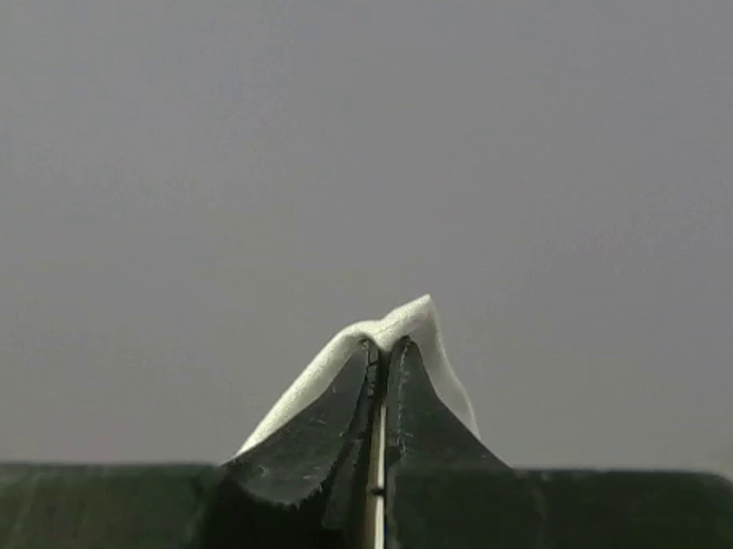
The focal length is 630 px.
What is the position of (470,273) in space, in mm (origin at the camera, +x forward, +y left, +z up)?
(533, -88, 1)

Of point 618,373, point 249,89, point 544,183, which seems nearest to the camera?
point 249,89

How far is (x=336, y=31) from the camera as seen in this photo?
0.42 m

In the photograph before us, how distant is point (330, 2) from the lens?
408 mm

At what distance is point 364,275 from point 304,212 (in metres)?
0.08

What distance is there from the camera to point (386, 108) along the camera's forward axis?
45.0cm

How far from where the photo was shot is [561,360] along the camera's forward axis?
1.936 feet

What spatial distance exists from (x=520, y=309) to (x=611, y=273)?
84mm

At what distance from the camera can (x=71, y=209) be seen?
19.78 inches

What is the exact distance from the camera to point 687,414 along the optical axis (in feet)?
2.08

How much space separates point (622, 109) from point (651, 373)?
28.2cm

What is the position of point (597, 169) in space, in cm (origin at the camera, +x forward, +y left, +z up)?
(47.5, -17.8, 8.1)

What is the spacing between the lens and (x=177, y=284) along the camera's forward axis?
54.3 centimetres

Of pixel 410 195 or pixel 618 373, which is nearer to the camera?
pixel 410 195

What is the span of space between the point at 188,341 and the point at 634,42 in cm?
43.7

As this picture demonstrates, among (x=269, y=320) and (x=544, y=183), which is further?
(x=269, y=320)

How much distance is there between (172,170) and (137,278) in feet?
0.36

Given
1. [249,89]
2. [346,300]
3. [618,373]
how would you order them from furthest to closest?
[618,373] > [346,300] > [249,89]

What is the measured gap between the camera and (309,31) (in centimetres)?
41.9

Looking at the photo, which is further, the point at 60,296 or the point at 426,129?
the point at 60,296

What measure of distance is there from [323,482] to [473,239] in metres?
0.45

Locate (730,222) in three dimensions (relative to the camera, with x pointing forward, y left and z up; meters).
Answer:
(0.500, -0.301, 0.043)

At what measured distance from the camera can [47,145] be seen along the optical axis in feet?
1.55
